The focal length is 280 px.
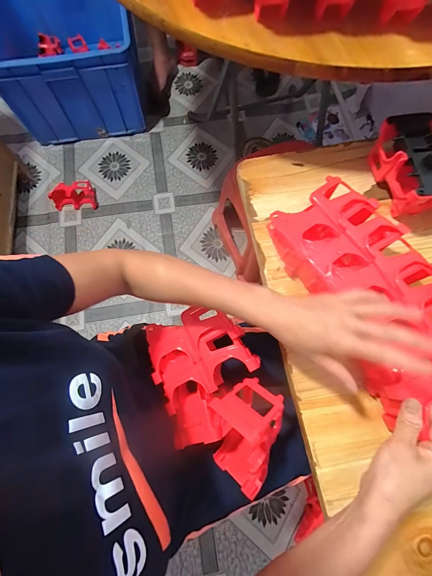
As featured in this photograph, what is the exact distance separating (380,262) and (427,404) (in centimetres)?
18.0

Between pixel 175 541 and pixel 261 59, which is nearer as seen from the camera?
pixel 261 59

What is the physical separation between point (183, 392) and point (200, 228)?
723 mm

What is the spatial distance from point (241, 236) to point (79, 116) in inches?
31.01

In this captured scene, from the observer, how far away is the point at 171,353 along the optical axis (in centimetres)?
44.7

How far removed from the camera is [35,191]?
1108 millimetres

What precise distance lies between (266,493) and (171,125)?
130.9 centimetres

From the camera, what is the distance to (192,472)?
0.475 metres

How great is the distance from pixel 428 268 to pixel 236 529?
2.826 ft

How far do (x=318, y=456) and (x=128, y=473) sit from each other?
0.264 meters

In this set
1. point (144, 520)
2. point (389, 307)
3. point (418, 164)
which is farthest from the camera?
point (418, 164)

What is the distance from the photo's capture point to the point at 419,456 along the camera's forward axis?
1.008 feet

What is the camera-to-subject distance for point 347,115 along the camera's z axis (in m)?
1.234

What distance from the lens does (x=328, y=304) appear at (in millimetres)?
336

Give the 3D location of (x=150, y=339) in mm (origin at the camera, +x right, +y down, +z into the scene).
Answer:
(-106, 82, 456)

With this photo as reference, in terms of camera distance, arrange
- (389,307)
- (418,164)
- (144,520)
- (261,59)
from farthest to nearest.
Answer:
(418,164) > (261,59) > (389,307) > (144,520)

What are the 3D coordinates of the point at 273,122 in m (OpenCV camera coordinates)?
(0.255, -0.733, 1.208)

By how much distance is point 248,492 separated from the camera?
16.87 inches

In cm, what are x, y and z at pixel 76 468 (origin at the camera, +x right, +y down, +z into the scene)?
(-10.3, 13.2, 21.1)

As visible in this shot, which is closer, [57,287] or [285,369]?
[57,287]

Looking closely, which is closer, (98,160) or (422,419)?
(422,419)

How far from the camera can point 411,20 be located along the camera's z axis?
0.357m

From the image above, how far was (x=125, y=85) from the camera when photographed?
0.966 metres
